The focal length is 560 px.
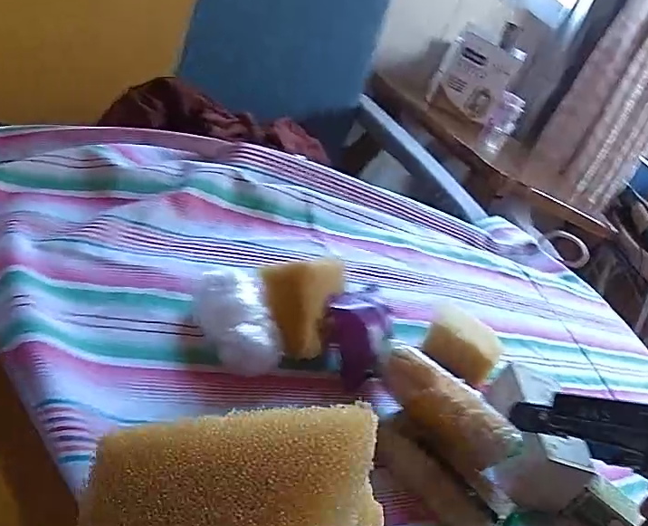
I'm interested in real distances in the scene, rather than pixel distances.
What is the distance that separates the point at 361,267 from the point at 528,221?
0.851 metres

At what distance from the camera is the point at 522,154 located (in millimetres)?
1424

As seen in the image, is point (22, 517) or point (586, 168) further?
point (586, 168)

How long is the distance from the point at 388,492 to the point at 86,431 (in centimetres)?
17.3

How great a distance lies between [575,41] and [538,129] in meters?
0.319

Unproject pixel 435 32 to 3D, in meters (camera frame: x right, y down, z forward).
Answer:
(0.317, -0.643, 1.422)

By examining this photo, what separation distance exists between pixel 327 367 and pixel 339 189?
0.271m

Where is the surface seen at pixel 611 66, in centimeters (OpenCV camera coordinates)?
(86.7, -63.6, 145.4)

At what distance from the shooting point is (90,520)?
0.284 feet

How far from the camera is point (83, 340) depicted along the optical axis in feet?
0.932

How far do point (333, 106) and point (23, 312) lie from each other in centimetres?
89.2

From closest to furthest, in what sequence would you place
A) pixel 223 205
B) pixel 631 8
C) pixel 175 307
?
pixel 175 307 → pixel 223 205 → pixel 631 8

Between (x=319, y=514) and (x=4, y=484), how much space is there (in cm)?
18.4

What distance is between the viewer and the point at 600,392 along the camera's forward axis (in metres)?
0.556

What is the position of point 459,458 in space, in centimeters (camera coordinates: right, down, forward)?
(8.3, 11.2, 31.0)

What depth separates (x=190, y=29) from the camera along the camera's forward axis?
0.892 meters

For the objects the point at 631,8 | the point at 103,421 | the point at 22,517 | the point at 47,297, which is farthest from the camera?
the point at 631,8

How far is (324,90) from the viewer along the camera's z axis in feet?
3.442

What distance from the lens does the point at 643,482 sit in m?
0.454

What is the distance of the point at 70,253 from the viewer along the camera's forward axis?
0.339m

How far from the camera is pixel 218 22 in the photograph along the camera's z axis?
2.974ft

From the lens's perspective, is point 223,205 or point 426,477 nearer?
point 426,477

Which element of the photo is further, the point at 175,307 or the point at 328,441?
the point at 175,307
